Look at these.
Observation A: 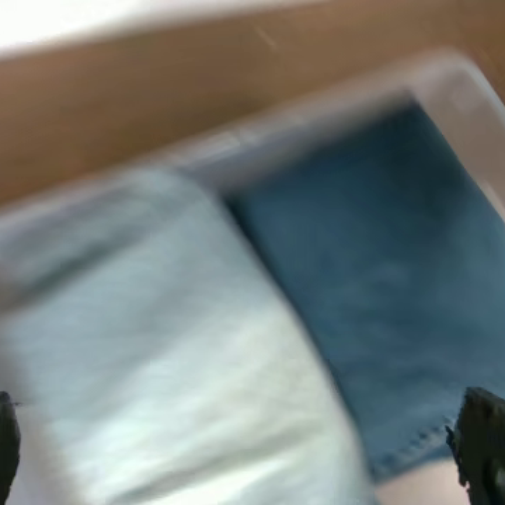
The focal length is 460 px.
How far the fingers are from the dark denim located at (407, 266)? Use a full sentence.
The gap from the gripper tips to the dark denim located at (407, 266) is around 22.1 centimetres.
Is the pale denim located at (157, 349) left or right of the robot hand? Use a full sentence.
The lateral correction needed for the pale denim located at (157, 349) is to the left.
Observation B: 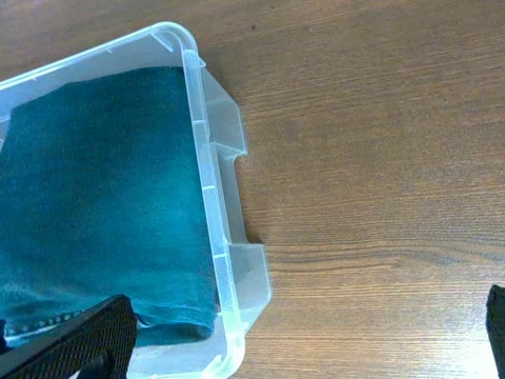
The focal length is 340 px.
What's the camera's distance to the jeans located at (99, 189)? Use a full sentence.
The distance between the lens and the jeans located at (99, 189) is 28.6 centimetres.
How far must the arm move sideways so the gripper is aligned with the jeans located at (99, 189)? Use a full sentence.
The left/right gap between the gripper fingers and the jeans located at (99, 189) measures 16.7 centimetres to the left.
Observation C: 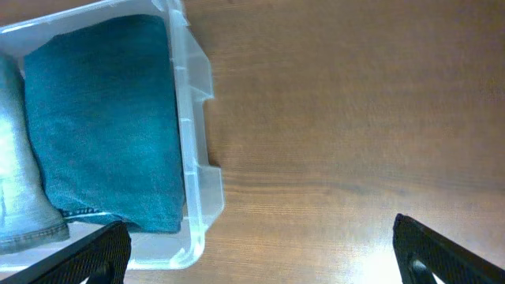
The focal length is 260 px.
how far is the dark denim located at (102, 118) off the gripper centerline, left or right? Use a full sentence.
Seen from the wrist camera, the dark denim located at (102, 118) is offset from the fingertips by 15.9 centimetres to the left.
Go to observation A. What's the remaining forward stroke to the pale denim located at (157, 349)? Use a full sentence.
The approach depth from the fingertips to the pale denim located at (157, 349) is about 12.4 centimetres.
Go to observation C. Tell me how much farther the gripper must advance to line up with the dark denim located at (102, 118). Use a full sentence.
Ignoring sideways offset, the dark denim located at (102, 118) is ahead of the fingertips along the tool axis by 18.5 centimetres.
